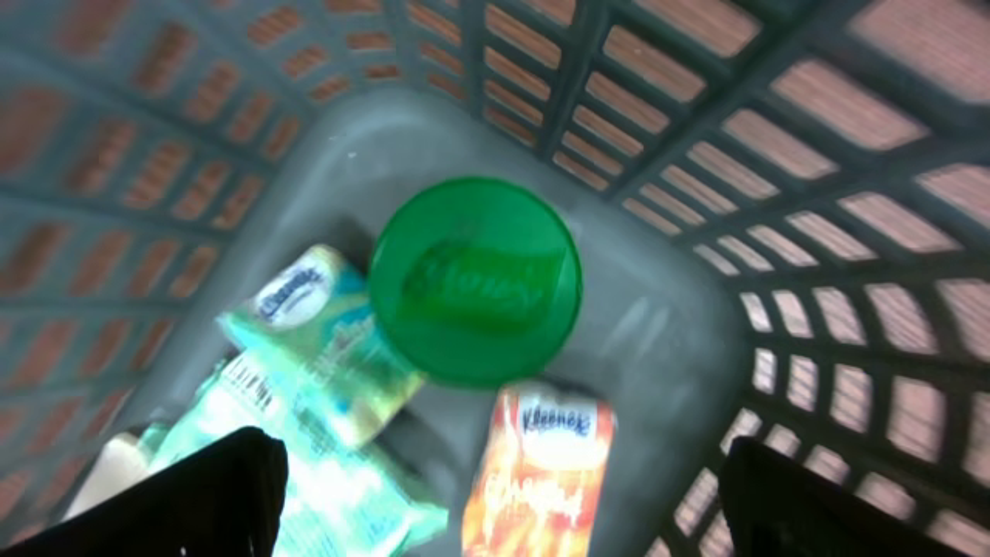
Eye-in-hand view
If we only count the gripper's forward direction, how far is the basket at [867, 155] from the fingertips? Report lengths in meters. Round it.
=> About 0.03m.
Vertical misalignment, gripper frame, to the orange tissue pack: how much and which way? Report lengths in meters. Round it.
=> 0.09m down.
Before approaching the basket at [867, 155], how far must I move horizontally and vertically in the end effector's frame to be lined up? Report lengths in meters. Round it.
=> It's 0.08m right and 0.05m up in the gripper's frame.
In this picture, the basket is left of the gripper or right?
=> Right, judging by the image.
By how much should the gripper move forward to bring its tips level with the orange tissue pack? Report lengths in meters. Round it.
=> 0.08m more.
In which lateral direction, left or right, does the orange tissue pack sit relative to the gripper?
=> Going by the photo, right.
